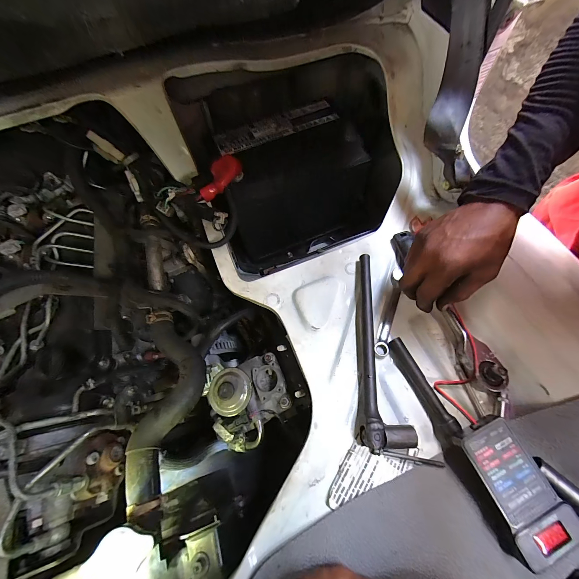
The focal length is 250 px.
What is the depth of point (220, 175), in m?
0.359
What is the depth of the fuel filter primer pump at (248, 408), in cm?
37.1
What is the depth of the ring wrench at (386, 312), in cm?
36.8
